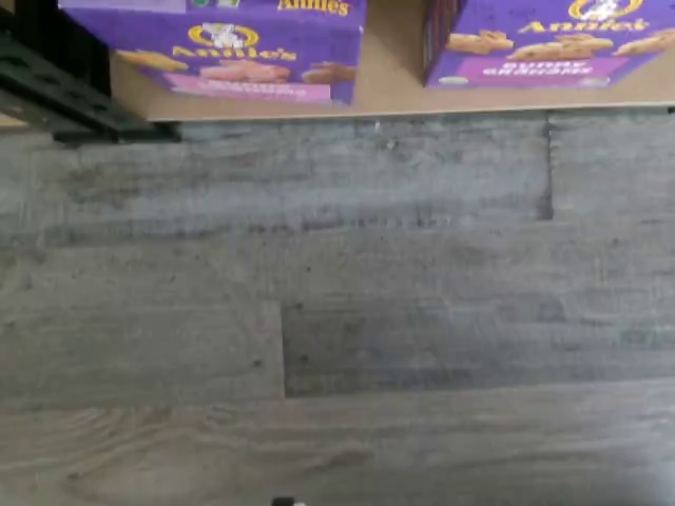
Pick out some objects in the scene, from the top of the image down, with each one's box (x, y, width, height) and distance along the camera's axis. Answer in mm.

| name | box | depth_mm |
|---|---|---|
| purple snack box | [60, 0, 306, 104] | 335 |
| purple snack box | [425, 0, 250, 89] | 374 |
| black metal shelf | [0, 0, 178, 143] | 346 |

